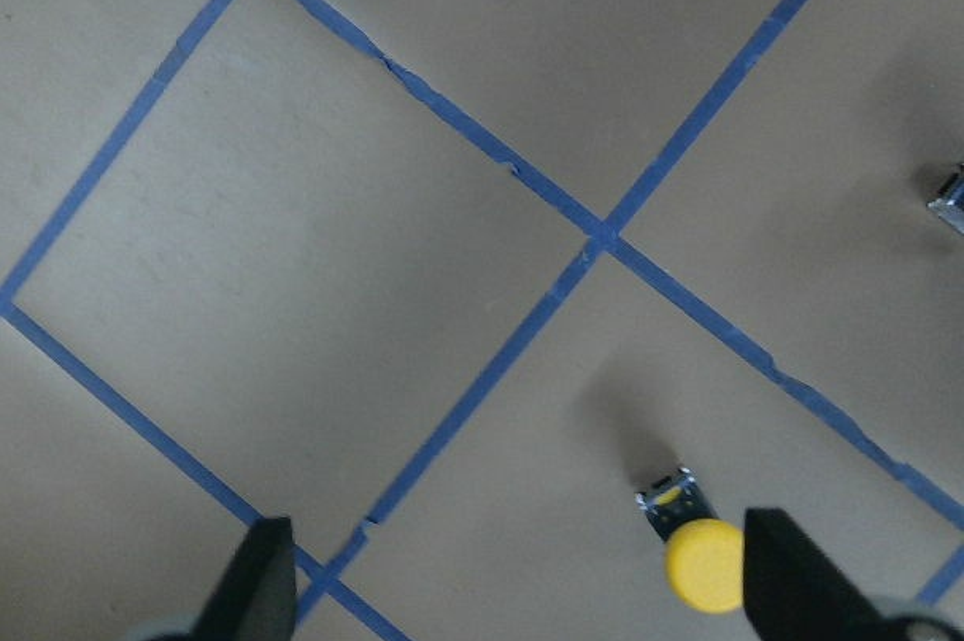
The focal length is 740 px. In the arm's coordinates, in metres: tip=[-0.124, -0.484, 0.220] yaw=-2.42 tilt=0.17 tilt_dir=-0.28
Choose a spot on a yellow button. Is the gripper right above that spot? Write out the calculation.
Yellow button: at (704, 546)
Spot straight below the gripper: (524, 387)
Gap right in the image ≈ 0.078 m
Gap up in the image ≈ -0.062 m
Image right, in the arm's axes = (cos(yaw), sin(yaw)) = (cos(-2.42), sin(-2.42)) = (-0.751, -0.661)
Image up, in the arm's axes = (-sin(yaw), cos(yaw)) = (0.661, -0.751)
Move = gap right * image right + gap up * image up = 0.078 * (-0.751, -0.661) + (-0.062) * (0.661, -0.751) = (-0.100, -0.005) m
New position = tip + move = (-0.124, -0.484) + (-0.100, -0.005) = (-0.224, -0.489) m
Length of the move = sqrt((-0.100)^2 + (-0.005)^2) = 0.100 m
Lined up (within 0.02 m)? 0.100 >= 0.02, so no
